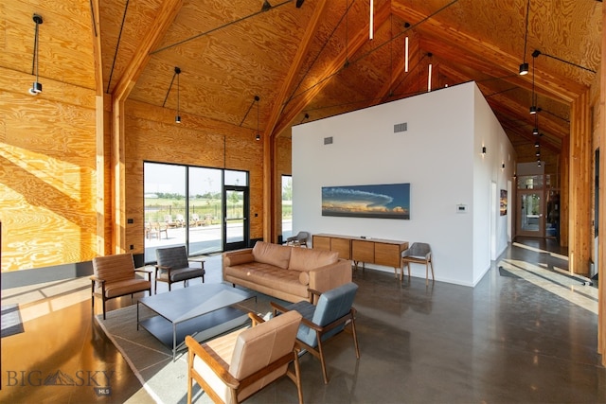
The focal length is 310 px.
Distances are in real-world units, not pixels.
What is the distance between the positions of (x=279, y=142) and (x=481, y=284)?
7777mm

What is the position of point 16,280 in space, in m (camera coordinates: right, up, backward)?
(-5.60, -1.54, -6.04)

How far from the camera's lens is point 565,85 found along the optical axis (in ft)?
21.6

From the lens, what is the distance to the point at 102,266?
4.86 metres

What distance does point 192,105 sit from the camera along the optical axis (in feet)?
27.8

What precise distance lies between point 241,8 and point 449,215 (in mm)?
6159

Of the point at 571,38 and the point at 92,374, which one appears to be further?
the point at 571,38

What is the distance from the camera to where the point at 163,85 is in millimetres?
7648

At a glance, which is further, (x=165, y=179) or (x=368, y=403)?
(x=165, y=179)

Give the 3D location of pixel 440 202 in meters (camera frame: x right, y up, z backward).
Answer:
(2.87, 0.00, -6.43)

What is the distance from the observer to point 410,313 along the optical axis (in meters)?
4.71

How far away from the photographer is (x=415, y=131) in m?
6.79

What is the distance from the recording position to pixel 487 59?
6.87 metres

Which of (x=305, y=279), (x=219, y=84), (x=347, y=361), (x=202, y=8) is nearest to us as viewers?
(x=347, y=361)

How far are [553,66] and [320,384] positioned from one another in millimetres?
7503

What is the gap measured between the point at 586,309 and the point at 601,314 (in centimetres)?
179

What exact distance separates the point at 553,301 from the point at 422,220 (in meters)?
2.53

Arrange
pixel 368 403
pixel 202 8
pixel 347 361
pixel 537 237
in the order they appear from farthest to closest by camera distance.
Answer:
pixel 537 237
pixel 202 8
pixel 347 361
pixel 368 403

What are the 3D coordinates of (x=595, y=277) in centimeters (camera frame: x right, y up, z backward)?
(595, -154, -630)

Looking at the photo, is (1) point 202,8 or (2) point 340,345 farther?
(1) point 202,8

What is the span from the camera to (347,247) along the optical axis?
737cm

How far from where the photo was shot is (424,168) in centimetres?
667

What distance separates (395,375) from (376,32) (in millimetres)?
8319
